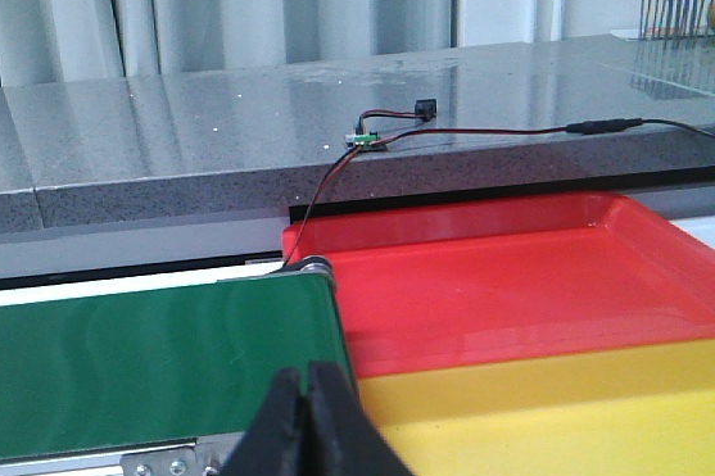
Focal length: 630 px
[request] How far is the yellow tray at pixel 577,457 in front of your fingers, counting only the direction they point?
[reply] Roughly 18.8 centimetres
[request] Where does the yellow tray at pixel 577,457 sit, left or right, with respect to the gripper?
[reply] Right
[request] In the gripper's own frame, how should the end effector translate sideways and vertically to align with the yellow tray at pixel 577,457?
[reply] 14.6 centimetres right, 16.0 centimetres down
